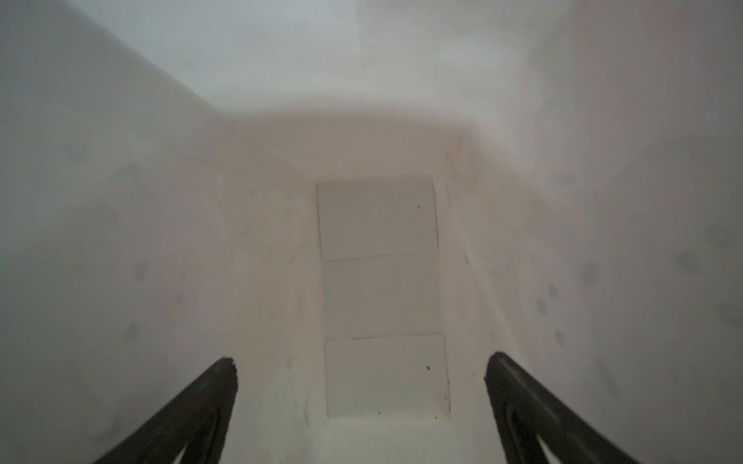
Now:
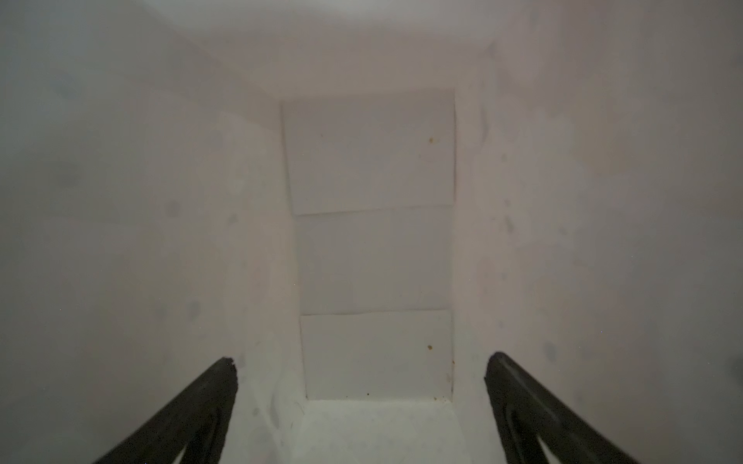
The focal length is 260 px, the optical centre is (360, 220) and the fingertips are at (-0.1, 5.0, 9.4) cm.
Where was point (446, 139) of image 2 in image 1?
[429, 206]
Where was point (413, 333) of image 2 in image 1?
[413, 355]
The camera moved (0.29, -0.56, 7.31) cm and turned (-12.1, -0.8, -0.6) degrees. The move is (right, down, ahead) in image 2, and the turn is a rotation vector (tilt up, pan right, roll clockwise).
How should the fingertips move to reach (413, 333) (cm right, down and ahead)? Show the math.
In image 1: (413, 355)
Lens distortion: small, but non-square pixels can throw off triangulation
Depth by eye ≈ 20.2 cm
Right of the camera ≈ 4.1 cm
Down from the camera ≈ 8.2 cm
Offset = (right, down, depth) - fingertips = (4.1, 8.2, 20.2) - (-0.1, 5.0, 9.4) = (4.2, 3.2, 10.8) cm
Between the fingers? no
